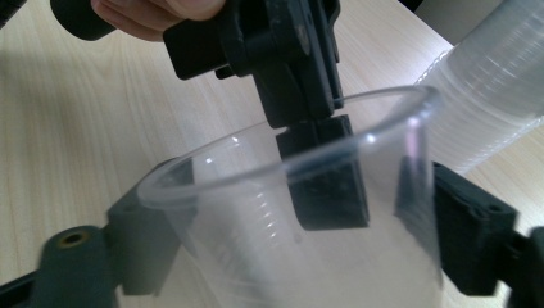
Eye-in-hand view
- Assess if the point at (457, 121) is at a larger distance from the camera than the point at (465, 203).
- Yep.
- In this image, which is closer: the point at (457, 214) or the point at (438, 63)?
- The point at (457, 214).
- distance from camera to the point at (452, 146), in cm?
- About 17.8 centimeters.
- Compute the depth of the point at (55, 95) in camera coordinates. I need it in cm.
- About 18.8 centimeters.
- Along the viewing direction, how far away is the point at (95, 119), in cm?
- About 18.6 centimeters.
